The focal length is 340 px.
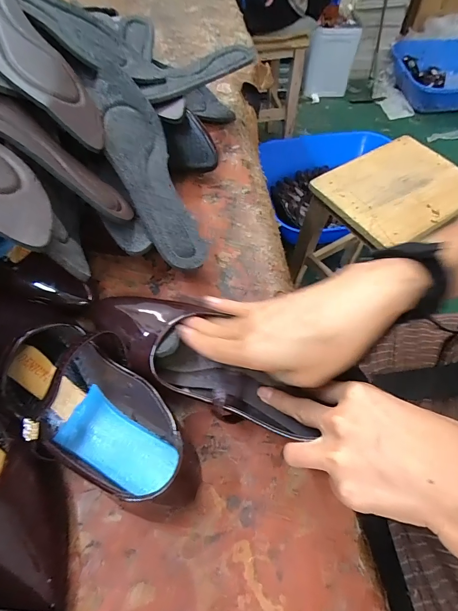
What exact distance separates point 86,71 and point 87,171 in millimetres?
158

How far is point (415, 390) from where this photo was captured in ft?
1.17

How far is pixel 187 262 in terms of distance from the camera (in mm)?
343

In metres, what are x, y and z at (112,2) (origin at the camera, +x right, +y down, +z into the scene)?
(-0.267, -0.693, 0.779)

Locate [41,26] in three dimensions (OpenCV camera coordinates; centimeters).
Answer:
(-21.0, -31.2, 38.1)

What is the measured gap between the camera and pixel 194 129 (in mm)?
424

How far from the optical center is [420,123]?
67.47 inches

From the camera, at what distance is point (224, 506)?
0.27 meters

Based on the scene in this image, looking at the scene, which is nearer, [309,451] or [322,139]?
[309,451]

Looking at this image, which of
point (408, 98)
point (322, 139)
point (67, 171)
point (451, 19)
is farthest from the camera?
point (451, 19)

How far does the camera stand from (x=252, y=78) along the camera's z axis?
587 millimetres

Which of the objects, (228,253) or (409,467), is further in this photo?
(228,253)

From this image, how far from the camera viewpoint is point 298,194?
1327 mm

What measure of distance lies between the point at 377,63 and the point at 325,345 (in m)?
2.22

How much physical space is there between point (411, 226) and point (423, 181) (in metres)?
0.15

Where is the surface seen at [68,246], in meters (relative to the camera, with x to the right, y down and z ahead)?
(-0.136, -0.049, 0.287)

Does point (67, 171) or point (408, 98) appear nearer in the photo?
point (67, 171)

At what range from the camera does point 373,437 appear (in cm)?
19.9

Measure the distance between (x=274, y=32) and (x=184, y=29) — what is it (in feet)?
1.96

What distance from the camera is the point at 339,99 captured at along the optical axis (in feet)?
5.97

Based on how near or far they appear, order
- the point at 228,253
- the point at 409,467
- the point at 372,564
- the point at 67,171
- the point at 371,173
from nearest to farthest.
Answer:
the point at 409,467
the point at 372,564
the point at 67,171
the point at 228,253
the point at 371,173

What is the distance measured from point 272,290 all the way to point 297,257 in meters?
0.64

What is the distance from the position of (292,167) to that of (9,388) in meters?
1.39
